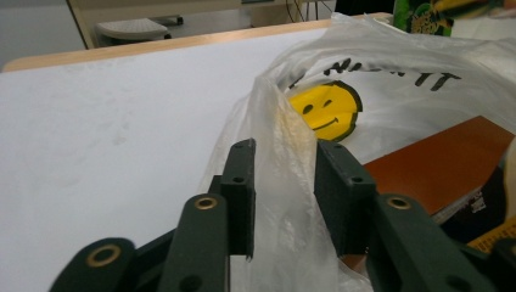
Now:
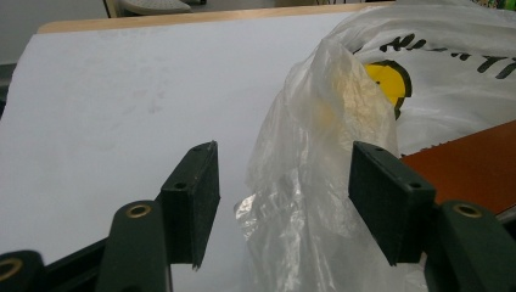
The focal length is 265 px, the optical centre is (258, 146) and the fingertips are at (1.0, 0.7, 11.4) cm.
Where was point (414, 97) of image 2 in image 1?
[366, 111]
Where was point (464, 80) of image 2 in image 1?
[405, 94]
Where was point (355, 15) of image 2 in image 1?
[291, 49]
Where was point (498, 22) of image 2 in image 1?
[417, 45]
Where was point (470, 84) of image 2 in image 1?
[410, 97]
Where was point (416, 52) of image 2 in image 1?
[357, 73]
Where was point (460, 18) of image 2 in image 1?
[387, 43]
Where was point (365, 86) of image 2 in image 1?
[290, 118]
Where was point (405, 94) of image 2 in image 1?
[357, 109]
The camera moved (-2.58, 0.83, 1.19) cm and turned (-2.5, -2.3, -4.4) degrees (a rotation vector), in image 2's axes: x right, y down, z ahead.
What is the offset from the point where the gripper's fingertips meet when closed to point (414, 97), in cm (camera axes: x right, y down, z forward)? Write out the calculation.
Same point in image 1: (366, 111)
Lens distortion: small
Corrected for the turn = (366, 111) rotated by (2.5, 2.3, 4.4) degrees = (382, 107)
Parallax in x = 382 − 414 = -32 px
Pixels from centre = 382 − 258 = 124 px
Depth = (focal length × move right − pixels from centre × move ahead) ÷ parallax = (265 × (-2.58) − 124 × 1.19) ÷ (-32) = (-683.7 − 147.56) ÷ (-32) = -831.26 ÷ (-32) = 26.0 cm
Right of the camera ≈ 15.5 cm
Down from the camera ≈ -4.8 cm
Offset = (right, down, depth) − fingertips = (15.5, -4.8, 26.0) − (1.0, 0.7, 11.4) = (14.5, -5.5, 14.6) cm
If I closed now, would that point be between the fingertips? no
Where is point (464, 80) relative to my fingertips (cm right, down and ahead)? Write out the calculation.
Same point in image 1: (405, 94)
Lens distortion: small
Corrected for the turn = (405, 94) rotated by (2.5, 2.3, 4.4) degrees = (425, 93)
Parallax in x = 425 − 464 = -39 px
Pixels from centre = 425 − 258 = 167 px
Depth = (focal length × move right − pixels from centre × move ahead) ÷ parallax = (265 × (-2.58) − 167 × 1.19) ÷ (-39) = (-683.7 − 198.73) ÷ (-39) = -882.43 ÷ (-39) = 22.6 cm
Right of the camera ≈ 17.8 cm
Down from the camera ≈ -5.6 cm
Offset = (right, down, depth) − fingertips = (17.8, -5.6, 22.6) − (1.0, 0.7, 11.4) = (16.8, -6.3, 11.2) cm
If I closed now, would that point be between the fingertips? no
